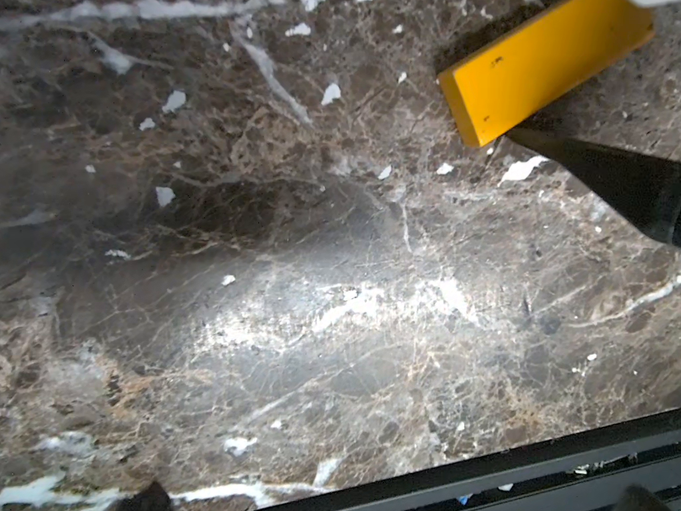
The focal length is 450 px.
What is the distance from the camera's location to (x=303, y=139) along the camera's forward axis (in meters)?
0.171

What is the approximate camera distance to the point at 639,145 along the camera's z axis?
202 millimetres

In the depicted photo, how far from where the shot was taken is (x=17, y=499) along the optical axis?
0.181m

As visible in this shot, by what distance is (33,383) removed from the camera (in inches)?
6.77

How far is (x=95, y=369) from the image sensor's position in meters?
0.175

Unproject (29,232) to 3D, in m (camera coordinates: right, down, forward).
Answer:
(-0.103, -0.007, 0.161)

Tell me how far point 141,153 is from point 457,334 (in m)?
0.146

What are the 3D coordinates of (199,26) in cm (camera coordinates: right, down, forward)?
(-4.7, -7.2, 15.6)

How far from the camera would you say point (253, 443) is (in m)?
0.195

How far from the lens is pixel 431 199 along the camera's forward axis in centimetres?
18.7

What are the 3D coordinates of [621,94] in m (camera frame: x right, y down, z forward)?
(0.129, -0.069, 0.194)

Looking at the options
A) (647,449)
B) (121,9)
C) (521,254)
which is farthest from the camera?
(647,449)

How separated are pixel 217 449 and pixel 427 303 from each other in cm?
10.5

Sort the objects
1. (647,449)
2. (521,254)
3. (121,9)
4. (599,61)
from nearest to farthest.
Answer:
(121,9), (599,61), (521,254), (647,449)

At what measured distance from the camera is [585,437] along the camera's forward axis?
23.9 cm

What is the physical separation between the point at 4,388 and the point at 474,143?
0.191 metres

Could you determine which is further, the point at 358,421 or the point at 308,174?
the point at 358,421

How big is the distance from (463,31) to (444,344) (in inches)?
4.92

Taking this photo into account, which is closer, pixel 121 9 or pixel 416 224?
pixel 121 9

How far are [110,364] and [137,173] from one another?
2.64 inches

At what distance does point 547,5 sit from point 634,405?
202 millimetres

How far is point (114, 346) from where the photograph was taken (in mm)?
174
